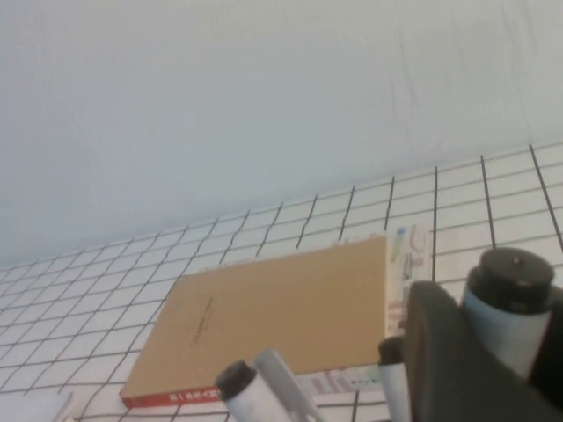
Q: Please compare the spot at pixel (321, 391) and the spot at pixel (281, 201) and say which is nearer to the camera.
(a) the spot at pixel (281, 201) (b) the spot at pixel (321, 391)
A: b
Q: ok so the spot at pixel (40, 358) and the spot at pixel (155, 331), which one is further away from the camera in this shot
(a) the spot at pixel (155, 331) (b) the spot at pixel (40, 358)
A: b
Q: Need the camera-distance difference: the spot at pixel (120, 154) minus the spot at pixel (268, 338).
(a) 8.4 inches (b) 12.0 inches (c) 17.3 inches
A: b
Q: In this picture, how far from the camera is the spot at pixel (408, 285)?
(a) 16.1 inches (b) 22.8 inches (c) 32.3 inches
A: a
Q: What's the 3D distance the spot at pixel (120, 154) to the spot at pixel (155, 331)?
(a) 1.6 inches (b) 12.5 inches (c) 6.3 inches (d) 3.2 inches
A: b
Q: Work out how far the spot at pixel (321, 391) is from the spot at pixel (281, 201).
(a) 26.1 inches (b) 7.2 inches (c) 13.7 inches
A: c
